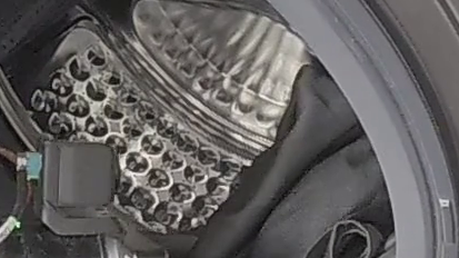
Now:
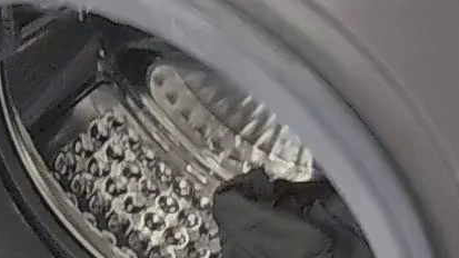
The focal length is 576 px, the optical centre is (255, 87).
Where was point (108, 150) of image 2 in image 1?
[88, 88]
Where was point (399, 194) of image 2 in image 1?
[412, 89]
